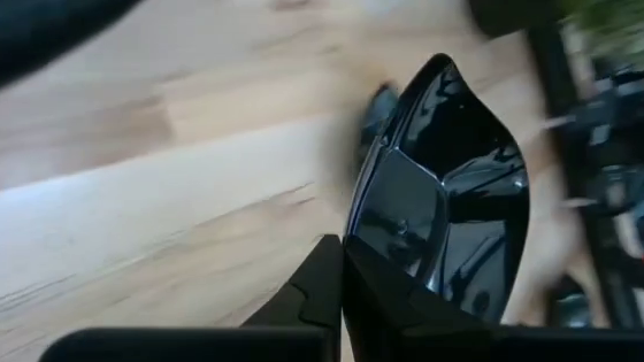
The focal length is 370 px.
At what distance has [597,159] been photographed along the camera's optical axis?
0.466 metres

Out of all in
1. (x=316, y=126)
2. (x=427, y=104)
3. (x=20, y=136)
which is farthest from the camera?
(x=316, y=126)

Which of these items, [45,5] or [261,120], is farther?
[261,120]

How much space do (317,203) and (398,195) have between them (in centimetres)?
13.4

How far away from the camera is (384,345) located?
0.064 metres

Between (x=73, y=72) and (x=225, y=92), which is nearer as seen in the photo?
(x=73, y=72)

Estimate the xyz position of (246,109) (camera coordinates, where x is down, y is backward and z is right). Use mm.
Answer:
(-45, -235, -48)

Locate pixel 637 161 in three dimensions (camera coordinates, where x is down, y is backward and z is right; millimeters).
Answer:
(-22, -442, 365)

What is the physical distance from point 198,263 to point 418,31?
0.943 feet

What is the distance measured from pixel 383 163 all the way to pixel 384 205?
0.044 ft

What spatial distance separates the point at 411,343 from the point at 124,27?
216mm

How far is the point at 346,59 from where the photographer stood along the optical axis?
0.962ft

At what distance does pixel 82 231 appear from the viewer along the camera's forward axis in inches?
6.72

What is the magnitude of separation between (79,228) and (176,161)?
5.8 cm

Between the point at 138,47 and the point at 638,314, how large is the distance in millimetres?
665

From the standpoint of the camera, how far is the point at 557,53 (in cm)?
48.7

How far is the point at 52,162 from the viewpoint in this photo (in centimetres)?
17.0

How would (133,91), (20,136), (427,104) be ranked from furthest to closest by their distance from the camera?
(133,91), (20,136), (427,104)

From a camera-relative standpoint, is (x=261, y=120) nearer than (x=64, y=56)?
No

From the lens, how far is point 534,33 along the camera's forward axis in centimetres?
47.9

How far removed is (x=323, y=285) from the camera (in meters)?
0.073

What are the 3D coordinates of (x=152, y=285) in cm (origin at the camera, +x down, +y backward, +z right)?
(5.2, -18.2, -8.5)

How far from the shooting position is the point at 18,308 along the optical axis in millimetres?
150
